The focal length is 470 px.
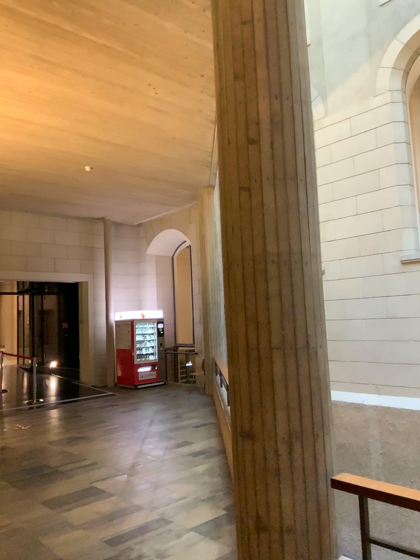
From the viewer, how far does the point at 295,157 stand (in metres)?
2.41

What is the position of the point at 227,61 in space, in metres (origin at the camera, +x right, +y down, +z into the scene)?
(0.10, -1.17, 2.56)

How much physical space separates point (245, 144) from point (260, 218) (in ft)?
1.35

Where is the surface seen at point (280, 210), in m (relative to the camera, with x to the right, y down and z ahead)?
(0.36, -0.32, 2.36)

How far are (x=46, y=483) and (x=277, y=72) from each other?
4.52 m

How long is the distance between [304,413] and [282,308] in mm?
524

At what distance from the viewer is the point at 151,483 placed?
15.5 ft

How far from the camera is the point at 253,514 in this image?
2293 mm

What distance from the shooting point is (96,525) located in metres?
3.91

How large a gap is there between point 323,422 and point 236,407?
1.45 ft

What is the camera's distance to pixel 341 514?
8.19 feet

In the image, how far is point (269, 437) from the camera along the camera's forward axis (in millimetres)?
2266

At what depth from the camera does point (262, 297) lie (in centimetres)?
234

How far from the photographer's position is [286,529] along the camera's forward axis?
2207 mm

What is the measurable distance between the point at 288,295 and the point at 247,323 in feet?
0.85

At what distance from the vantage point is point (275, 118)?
2408 mm

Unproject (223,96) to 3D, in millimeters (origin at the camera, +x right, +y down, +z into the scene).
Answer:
(78, -985, 2580)
